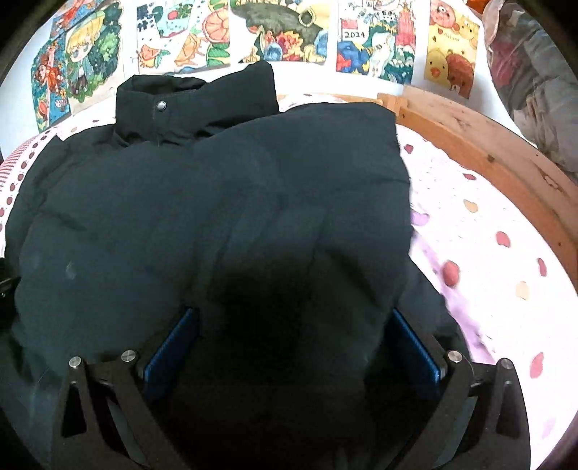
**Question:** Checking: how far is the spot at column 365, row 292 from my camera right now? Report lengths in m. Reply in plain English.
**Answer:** From where the picture was taken, the spot at column 365, row 292 is about 0.095 meters away.

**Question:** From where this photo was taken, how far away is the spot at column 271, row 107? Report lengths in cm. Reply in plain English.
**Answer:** The spot at column 271, row 107 sits 24.4 centimeters from the camera.

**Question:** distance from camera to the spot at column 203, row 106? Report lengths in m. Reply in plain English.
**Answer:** The spot at column 203, row 106 is at a depth of 0.225 meters.

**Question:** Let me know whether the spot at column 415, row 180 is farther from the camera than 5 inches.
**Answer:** yes

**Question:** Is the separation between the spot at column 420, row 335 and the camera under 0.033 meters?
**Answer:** no

